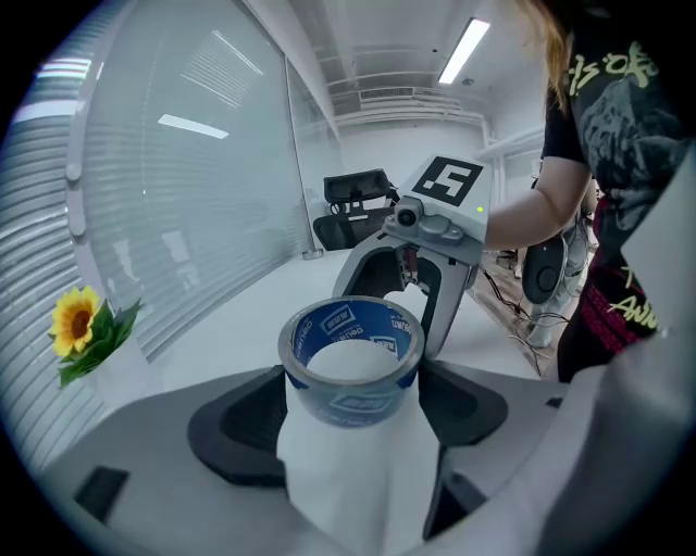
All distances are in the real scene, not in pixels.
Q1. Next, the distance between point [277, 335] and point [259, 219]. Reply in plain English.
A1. Just about 0.541 m.

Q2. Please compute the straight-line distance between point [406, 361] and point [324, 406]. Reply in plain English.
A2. ~0.051 m

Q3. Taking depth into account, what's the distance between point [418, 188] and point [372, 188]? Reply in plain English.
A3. Straight line: 0.701 m.

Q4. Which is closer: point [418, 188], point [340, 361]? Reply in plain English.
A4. Point [418, 188] is nearer the lens.

